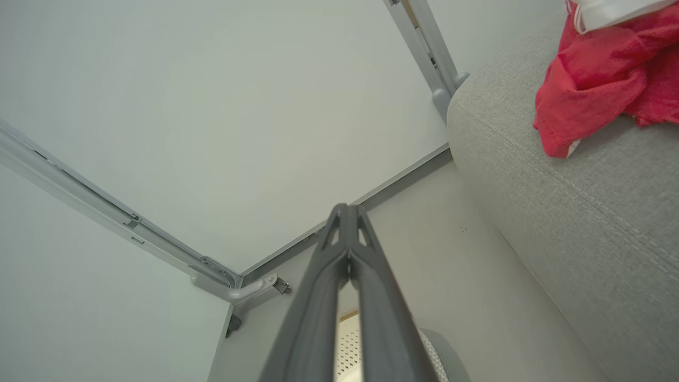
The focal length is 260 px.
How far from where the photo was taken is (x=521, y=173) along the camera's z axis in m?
0.270

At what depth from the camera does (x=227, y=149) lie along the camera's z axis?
0.737 metres

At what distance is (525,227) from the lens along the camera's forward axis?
0.280 metres

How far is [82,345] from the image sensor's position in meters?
0.539

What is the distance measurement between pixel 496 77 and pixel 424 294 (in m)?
0.453

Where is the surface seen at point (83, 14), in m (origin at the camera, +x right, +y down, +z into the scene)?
(-0.570, -0.392, 0.536)

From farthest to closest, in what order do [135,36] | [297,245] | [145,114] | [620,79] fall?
[297,245], [145,114], [135,36], [620,79]

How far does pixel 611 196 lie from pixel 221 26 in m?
0.716

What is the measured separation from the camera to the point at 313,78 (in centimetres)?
64.9

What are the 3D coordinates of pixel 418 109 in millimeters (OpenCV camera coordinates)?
(215, -222, 706)

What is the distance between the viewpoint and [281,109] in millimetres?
686

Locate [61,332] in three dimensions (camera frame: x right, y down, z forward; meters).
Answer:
(-0.597, 0.306, 0.521)

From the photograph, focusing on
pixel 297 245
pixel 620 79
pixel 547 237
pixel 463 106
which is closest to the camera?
pixel 620 79

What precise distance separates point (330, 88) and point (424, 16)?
271mm

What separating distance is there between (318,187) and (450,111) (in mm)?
481

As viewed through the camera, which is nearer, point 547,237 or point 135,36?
point 547,237

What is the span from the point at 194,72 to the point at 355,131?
42.9cm

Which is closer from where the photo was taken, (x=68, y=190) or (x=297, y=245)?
(x=68, y=190)

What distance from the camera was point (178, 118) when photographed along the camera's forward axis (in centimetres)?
68.0

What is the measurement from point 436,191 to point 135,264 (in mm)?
888

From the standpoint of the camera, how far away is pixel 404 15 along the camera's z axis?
0.588 metres

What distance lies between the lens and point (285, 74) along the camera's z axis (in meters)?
0.640

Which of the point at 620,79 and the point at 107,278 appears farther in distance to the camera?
the point at 107,278
